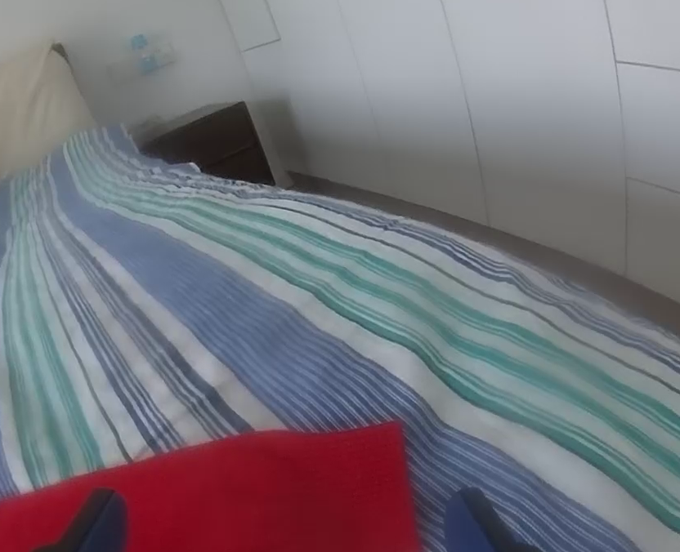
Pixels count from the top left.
Operator: Can you tell me which is farther away, the surface at <0, 24> or the surface at <336, 378>?
A: the surface at <0, 24> B: the surface at <336, 378>
Robot: A
Operator: Along the optical axis, what's the offset from the surface at <640, 235> to the surface at <190, 113>?
A: 0.2 m B: 0.9 m C: 0.5 m
Robot: B
Operator: Please report the distance between the lens and the surface at <217, 171>.
A: 0.9 m B: 1.6 m
Robot: B
Operator: Check: the surface at <185, 109> nearer than 4 m to camera?
A: No B: Yes
Robot: B
Operator: Camera distance of the surface at <11, 505>?
A: 0.4 m B: 0.2 m C: 0.9 m D: 0.6 m
Robot: B
Operator: What's the distance between the surface at <336, 378> and the surface at <185, 109>?
A: 1.2 m B: 0.8 m C: 1.8 m D: 2.8 m
Robot: C
